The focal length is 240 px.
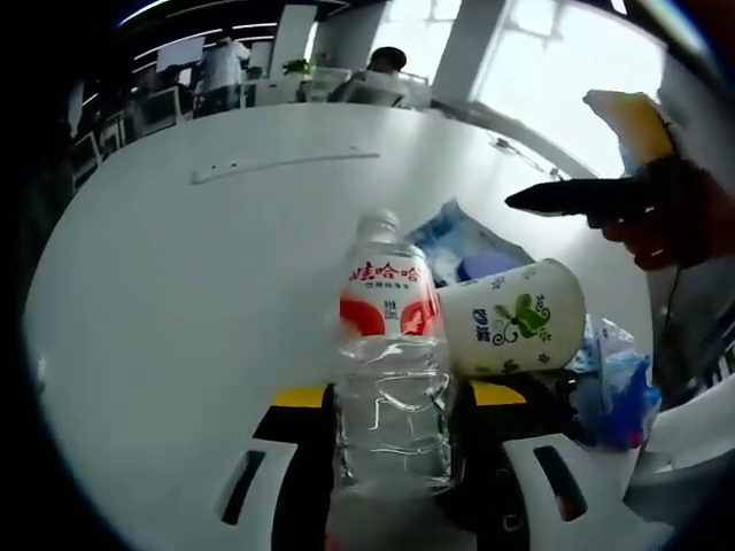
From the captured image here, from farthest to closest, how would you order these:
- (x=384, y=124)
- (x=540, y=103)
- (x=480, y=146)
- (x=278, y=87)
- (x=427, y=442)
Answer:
1. (x=278, y=87)
2. (x=540, y=103)
3. (x=480, y=146)
4. (x=384, y=124)
5. (x=427, y=442)

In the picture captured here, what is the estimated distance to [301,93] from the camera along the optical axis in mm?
2141

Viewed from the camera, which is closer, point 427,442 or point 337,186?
point 427,442

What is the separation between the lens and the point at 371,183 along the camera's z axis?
29.6 centimetres

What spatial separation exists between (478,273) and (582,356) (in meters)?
0.127

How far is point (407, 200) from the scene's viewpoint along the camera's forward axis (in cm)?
28.6

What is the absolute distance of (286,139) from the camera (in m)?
0.361

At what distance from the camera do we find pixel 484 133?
1011 mm

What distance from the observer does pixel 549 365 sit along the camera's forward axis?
11.4 centimetres

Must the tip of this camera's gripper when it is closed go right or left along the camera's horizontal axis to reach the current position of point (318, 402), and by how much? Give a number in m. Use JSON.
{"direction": "left", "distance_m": 0.027}

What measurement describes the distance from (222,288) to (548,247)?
404 millimetres

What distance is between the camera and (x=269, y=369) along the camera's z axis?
4.85 inches

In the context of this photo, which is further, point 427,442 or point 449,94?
point 449,94

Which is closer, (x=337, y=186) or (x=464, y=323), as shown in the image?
(x=464, y=323)

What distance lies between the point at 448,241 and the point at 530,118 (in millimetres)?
2439

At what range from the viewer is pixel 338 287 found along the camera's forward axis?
175 mm

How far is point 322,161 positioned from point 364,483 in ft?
1.199

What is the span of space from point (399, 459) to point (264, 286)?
14.2 centimetres

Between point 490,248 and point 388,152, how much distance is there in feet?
0.921

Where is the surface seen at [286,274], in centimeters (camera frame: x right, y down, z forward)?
(-7.8, -0.6, 17.1)

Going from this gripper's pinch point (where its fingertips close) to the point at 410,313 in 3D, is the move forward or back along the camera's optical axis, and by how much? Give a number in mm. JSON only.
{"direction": "back", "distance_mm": 20}

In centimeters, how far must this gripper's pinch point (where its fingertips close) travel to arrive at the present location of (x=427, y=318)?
4.3

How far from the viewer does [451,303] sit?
12.1cm

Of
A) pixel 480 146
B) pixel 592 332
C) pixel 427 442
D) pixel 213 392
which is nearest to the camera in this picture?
pixel 427 442

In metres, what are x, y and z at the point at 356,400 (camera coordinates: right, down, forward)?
(-0.013, 0.044, 0.084)

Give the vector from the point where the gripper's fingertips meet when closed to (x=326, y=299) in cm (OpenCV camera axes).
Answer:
(-4.2, -3.9, 4.2)

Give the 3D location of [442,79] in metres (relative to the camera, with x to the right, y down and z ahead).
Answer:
(0.601, -2.372, 2.061)
